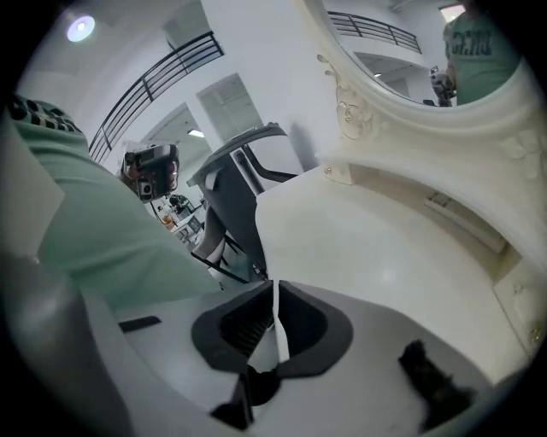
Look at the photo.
camera proximity point [191, 234] vs point [195, 160]	point [191, 234]
point [308, 109] vs point [216, 173] nearer	point [308, 109]
point [268, 118] camera range (m)	1.3
point [181, 114] z-depth (m)	2.1
